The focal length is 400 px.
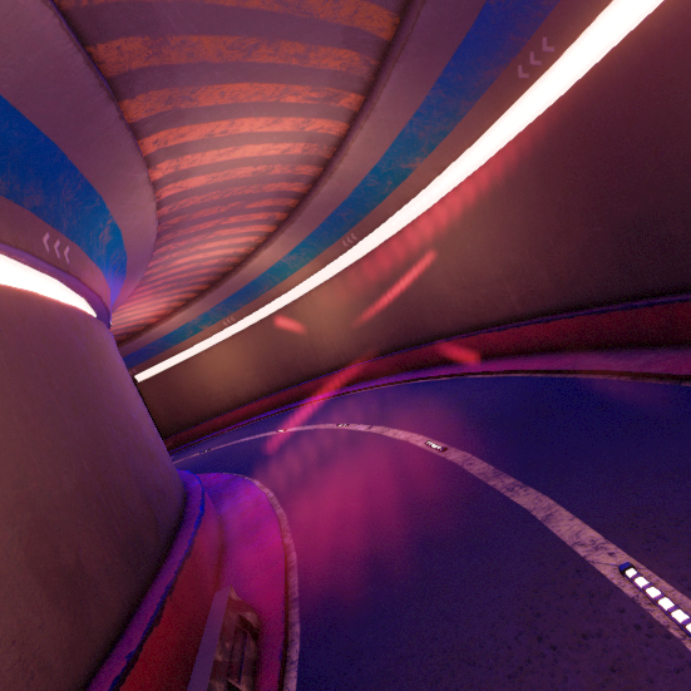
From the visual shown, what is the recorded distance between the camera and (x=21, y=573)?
5534 millimetres

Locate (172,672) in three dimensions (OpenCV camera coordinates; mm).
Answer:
(-2668, 5069, 6468)

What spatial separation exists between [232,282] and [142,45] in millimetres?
22555

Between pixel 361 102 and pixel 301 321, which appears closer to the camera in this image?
pixel 361 102

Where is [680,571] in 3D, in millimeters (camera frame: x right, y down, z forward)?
(4056, 2723, 4737)

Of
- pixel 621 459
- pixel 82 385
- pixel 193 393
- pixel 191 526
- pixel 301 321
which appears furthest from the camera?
pixel 193 393

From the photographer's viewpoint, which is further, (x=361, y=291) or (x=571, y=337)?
(x=361, y=291)

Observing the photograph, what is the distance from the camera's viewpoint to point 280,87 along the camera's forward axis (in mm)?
12661

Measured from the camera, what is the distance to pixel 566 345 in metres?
14.3

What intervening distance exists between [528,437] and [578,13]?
10250mm

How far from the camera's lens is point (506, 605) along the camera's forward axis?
547 centimetres

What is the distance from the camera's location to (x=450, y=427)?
12.8 m

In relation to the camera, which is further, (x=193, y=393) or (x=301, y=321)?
(x=193, y=393)

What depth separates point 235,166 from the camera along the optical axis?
16370 millimetres

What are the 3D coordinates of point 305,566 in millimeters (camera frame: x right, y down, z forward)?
(-846, 4767, 8848)

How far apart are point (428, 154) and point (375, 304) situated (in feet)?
35.0

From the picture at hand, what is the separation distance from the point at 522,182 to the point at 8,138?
13.9 metres

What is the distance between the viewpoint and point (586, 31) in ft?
32.2

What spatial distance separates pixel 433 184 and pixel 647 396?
42.4 feet

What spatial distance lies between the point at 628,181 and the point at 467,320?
10.0 meters

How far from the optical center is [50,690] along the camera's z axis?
523 cm

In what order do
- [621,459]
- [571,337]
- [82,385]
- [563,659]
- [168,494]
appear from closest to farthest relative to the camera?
[563,659] → [621,459] → [82,385] → [168,494] → [571,337]

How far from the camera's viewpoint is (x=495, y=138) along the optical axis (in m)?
14.2
